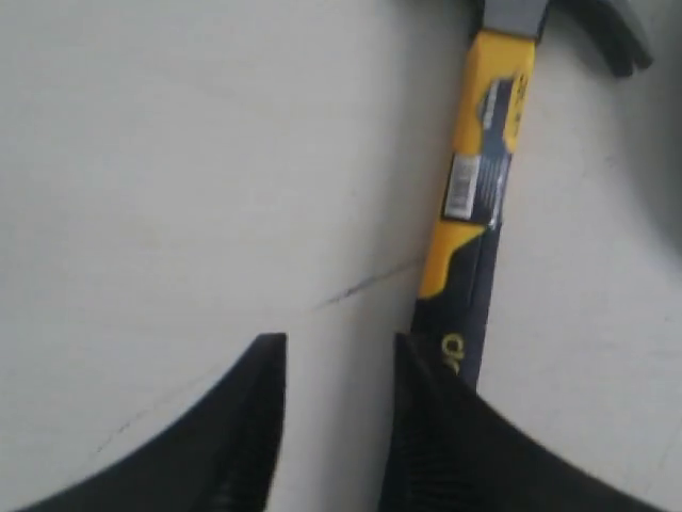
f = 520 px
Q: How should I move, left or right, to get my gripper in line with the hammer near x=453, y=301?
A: right
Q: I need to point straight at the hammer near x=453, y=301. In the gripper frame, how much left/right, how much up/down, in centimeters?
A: 4.1 to the right; 2.1 down
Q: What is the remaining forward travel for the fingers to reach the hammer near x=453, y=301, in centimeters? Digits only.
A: 7.3
